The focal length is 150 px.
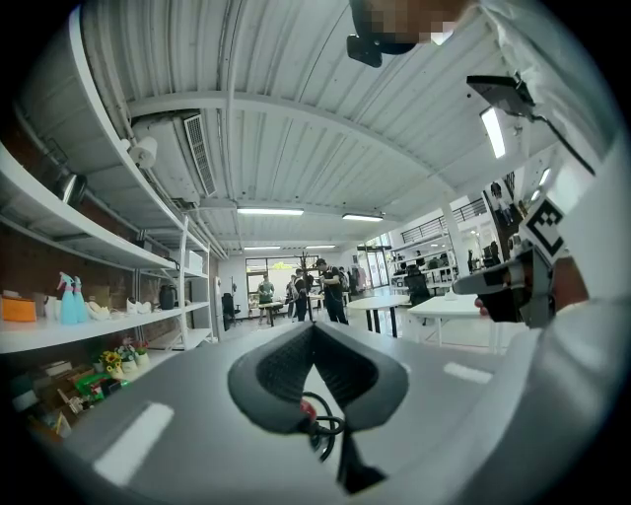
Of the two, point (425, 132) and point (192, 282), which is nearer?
point (425, 132)

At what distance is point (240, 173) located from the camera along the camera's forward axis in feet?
6.38

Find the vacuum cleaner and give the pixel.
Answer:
(314, 423)

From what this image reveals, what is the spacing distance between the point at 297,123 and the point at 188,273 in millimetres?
2084

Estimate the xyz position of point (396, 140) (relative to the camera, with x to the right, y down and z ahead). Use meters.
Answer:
(1.156, -1.530, 1.631)

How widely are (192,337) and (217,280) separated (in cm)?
158.5

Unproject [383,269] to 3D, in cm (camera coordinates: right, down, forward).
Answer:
(262.8, 73.5, 530.9)

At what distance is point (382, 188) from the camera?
2.81 m

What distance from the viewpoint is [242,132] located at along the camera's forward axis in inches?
52.45

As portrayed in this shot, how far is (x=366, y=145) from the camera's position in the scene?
1.74 m

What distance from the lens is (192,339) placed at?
1.29 metres

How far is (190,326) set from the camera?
2.22 meters

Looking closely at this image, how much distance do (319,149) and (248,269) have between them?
15.123 ft

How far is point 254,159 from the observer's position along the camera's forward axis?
1.76 meters

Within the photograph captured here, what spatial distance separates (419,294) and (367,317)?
1499 millimetres

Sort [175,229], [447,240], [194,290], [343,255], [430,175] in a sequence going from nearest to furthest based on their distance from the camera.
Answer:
[175,229]
[430,175]
[194,290]
[447,240]
[343,255]

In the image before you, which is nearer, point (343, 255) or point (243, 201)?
point (243, 201)

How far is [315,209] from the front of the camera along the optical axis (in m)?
3.13
